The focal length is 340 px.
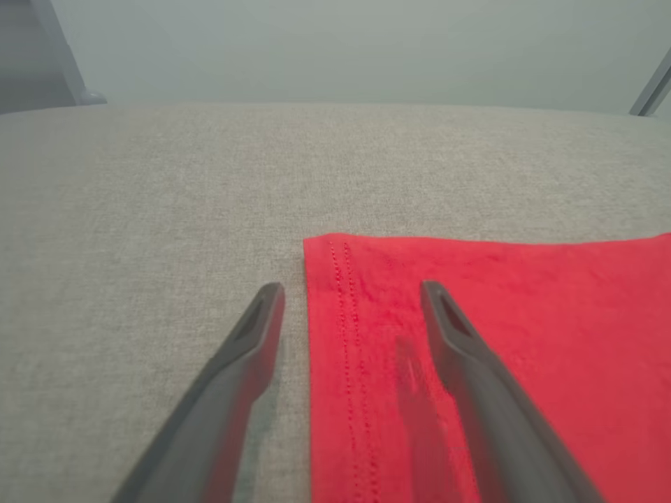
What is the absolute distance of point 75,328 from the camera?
5.35 inches

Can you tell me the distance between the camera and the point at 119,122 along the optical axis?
0.810 ft

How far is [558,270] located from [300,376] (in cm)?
12.5

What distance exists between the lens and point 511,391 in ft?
0.22

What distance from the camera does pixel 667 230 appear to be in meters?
0.18

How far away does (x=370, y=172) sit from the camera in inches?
8.26

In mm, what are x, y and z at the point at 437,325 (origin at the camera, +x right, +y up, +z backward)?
(25, -19, -85)

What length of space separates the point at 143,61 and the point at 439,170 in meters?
0.45

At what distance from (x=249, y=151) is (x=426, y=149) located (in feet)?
0.39

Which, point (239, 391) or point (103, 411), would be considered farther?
point (103, 411)

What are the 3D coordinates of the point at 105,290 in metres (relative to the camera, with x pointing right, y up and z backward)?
(-0.095, -0.016, -0.148)

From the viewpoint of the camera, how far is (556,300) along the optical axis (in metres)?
0.14

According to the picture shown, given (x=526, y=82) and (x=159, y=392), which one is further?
(x=526, y=82)

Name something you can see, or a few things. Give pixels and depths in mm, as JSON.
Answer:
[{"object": "red jersey", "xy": [540, 350], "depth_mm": 129}]

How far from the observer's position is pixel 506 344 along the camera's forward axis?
0.13 meters

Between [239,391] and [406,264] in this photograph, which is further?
[406,264]

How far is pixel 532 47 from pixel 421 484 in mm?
613

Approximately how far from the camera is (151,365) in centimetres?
12.7
